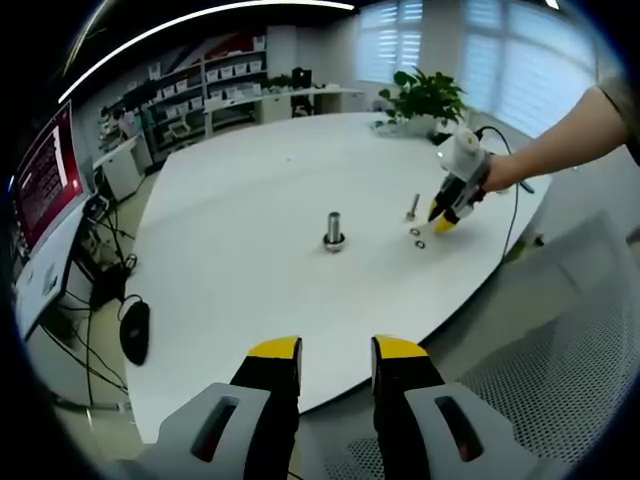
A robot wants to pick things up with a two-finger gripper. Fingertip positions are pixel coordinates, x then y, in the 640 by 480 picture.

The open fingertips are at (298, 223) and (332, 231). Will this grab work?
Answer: No

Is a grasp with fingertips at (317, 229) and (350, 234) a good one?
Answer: Yes

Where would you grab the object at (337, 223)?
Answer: [[318, 232], [348, 230]]

